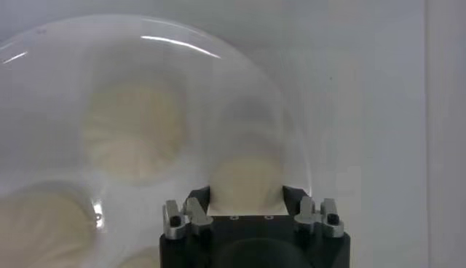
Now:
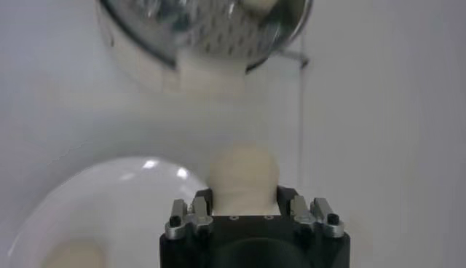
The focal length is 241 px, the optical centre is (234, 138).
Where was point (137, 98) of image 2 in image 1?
out of view
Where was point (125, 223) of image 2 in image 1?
[121, 151]
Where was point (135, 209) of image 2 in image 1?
[135, 124]
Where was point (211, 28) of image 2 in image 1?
out of view
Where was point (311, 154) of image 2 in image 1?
[452, 13]
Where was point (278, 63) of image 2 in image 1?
out of view
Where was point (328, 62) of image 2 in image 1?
out of view
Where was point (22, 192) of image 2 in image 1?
out of view
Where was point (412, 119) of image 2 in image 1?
out of view
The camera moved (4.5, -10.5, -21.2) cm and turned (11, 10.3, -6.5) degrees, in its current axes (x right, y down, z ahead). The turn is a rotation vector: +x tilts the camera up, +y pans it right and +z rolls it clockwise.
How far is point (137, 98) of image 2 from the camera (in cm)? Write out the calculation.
Match in image 1: out of view, so can't triangulate
Depth by eye ≈ 42.7 cm
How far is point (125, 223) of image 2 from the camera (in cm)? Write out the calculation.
Match in image 1: (121, 151)
Lens distortion: small
Corrected for the turn = (121, 151) rotated by (-11, -10.3, 6.5) degrees = (55, 185)
Parallax in x = 55 − 125 = -70 px
Pixels from centre = 55 − 234 = -179 px
Depth = (focal length × move right − pixels from centre × move ahead) ÷ parallax = (241 × 4.5 − (-179) × (-21.2)) ÷ (-70) = (1084.5 − 3794.8) ÷ (-70) = -2710.3 ÷ (-70) = 38.7 cm
